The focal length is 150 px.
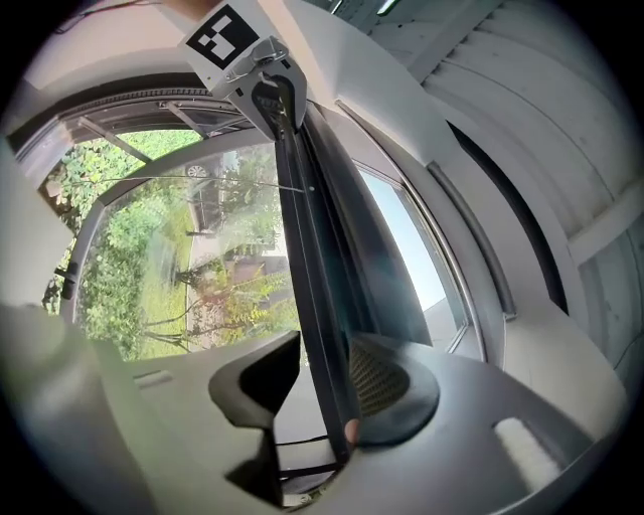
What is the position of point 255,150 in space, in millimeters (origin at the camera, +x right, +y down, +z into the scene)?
(-179, -291, 338)

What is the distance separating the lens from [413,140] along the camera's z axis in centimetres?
45.9

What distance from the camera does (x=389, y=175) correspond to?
2.106 feet

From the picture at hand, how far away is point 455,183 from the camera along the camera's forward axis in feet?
1.69

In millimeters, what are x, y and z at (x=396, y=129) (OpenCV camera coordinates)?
(266, -463, 414)

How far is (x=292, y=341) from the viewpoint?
89 millimetres

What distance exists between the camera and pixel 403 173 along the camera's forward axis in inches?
7.48

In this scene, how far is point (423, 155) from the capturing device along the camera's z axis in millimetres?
530

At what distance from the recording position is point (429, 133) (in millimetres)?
428

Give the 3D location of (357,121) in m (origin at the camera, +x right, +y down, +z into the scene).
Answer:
(0.075, -0.293, 0.255)

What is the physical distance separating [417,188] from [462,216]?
0.55 metres

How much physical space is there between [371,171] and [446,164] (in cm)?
38.1

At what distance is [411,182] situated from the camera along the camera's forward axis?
0.602 feet

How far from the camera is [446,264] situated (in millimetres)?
549
